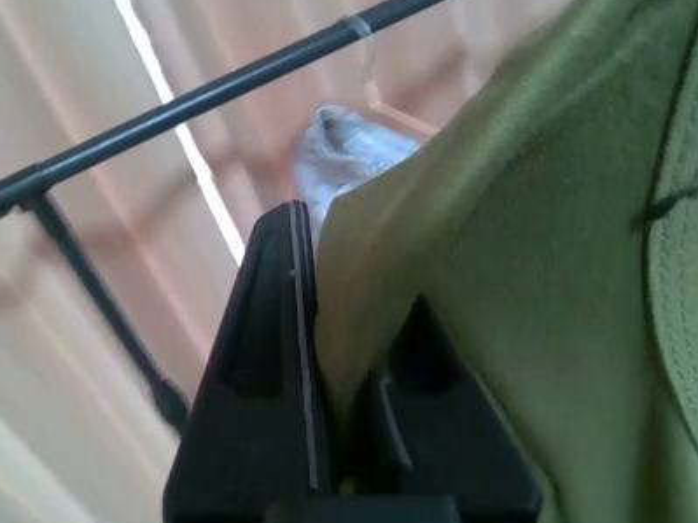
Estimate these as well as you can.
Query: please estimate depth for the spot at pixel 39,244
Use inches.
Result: 27.1 inches
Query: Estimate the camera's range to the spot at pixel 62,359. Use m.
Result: 0.761 meters
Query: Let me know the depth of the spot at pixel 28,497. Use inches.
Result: 32.2 inches
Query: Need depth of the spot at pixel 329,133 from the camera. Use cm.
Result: 63.7 centimeters
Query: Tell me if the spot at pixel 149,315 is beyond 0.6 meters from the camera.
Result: yes
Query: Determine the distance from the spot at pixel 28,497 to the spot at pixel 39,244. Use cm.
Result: 41.4 centimeters
